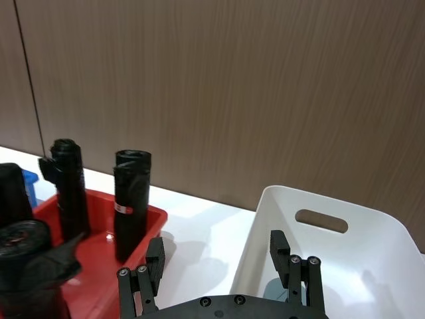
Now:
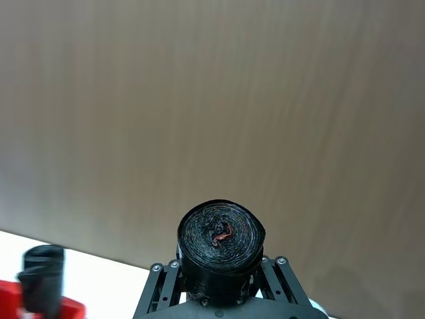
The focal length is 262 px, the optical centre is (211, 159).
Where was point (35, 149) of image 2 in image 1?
[107, 83]
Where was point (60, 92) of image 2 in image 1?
[130, 21]
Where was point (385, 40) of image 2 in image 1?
out of view
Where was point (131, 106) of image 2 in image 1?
[199, 29]
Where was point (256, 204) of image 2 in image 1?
[324, 125]
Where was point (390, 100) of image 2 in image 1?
out of view
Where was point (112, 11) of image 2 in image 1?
out of view
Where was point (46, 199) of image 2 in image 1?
[116, 133]
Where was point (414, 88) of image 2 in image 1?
out of view
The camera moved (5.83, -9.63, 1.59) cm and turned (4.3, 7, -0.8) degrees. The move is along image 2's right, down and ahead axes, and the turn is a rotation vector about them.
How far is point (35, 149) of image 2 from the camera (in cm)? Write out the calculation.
Match in image 1: (107, 83)
Lens distortion: small
Without the rotation = (107, 83) rotated by (-4.3, -7, 0.8) degrees = (71, 98)
Disparity in y = 98 - 149 = -51 px
Pixels from centre = 98 - 159 = -61 px
Depth = (focal length × move down - pixels from centre × move ahead) / disparity = (262 × (-9.63) - (-61) × 1.59) / (-51) = (-2523.06 - (-96.99)) / (-51) = -2426.07 / (-51) = 47.6 cm
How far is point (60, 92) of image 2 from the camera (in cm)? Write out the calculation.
Match in image 1: (130, 21)
Lens distortion: small
Without the rotation = (130, 21) rotated by (-4.3, -7, 0.8) degrees = (99, 38)
Disparity in y = 38 - 92 = -54 px
Pixels from centre = 38 - 159 = -121 px
Depth = (focal length × move down - pixels from centre × move ahead) / disparity = (262 × (-9.63) - (-121) × 1.59) / (-54) = (-2523.06 - (-192.39)) / (-54) = -2330.67 / (-54) = 43.2 cm
